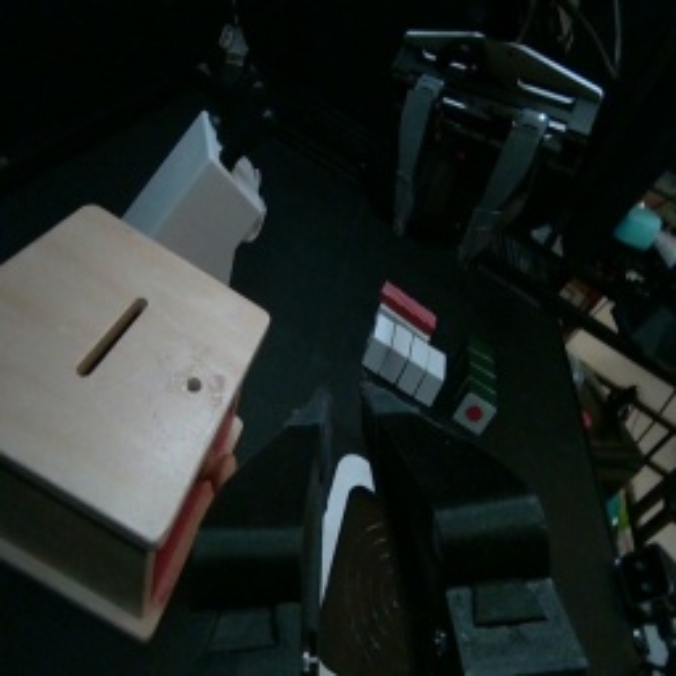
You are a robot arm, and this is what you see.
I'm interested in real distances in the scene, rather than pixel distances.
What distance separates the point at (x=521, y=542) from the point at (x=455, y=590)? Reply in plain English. Straight-line distance, the point at (x=521, y=542) to the point at (x=455, y=590): 1.3 cm.
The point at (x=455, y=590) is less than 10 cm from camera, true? yes
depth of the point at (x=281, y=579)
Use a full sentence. In camera coordinates, the point at (x=281, y=579) has a depth of 6.9 cm.
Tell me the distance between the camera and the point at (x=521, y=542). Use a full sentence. The distance from the camera to the point at (x=521, y=542) is 7.1 cm.
